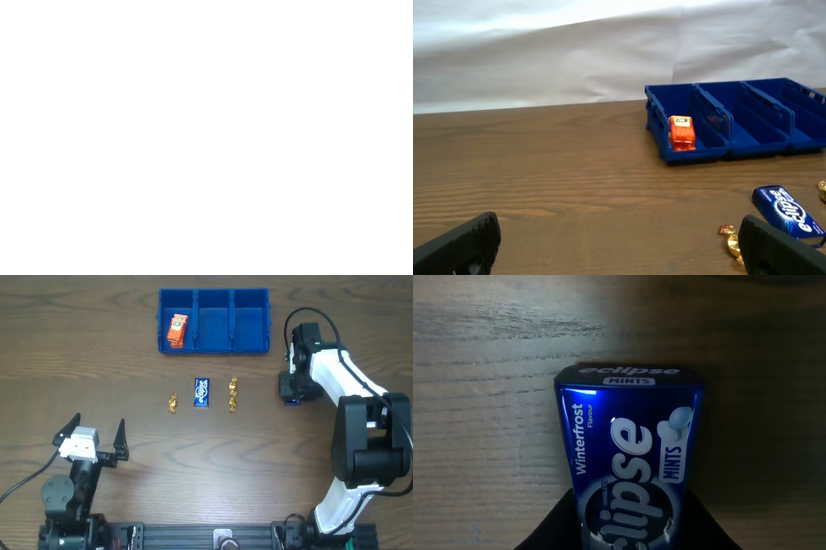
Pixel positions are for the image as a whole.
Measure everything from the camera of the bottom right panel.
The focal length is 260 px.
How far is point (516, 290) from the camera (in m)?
0.076
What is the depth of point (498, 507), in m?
0.105
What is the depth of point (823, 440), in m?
0.097
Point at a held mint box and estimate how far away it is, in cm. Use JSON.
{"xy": [630, 462], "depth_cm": 6.9}
